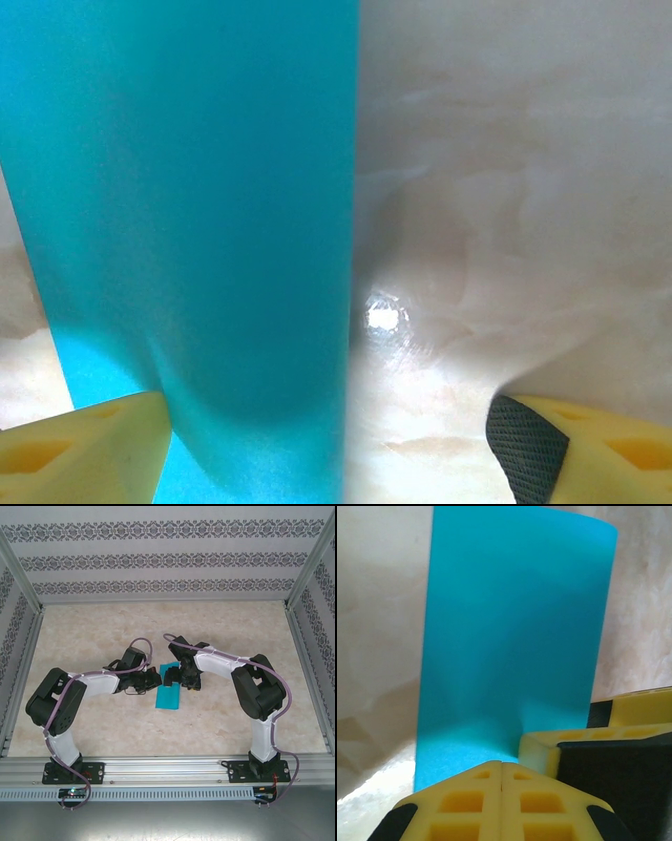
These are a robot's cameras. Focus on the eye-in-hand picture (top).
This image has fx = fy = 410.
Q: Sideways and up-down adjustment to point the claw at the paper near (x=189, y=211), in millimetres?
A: 31 mm to the left / 44 mm up
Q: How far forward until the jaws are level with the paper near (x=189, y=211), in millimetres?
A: ~13 mm
